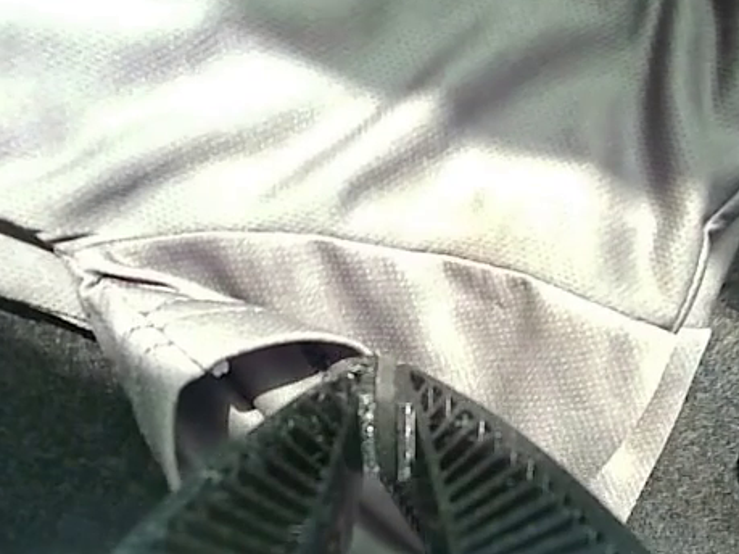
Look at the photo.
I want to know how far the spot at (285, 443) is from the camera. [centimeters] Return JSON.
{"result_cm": 10.8}
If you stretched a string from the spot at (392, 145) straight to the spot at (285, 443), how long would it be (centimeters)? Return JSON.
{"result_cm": 9.1}
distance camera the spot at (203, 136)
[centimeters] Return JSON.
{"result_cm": 16.8}
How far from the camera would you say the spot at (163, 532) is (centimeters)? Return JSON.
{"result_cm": 9.0}
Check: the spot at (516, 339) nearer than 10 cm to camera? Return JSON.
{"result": false}
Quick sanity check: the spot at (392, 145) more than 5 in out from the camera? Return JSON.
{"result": true}
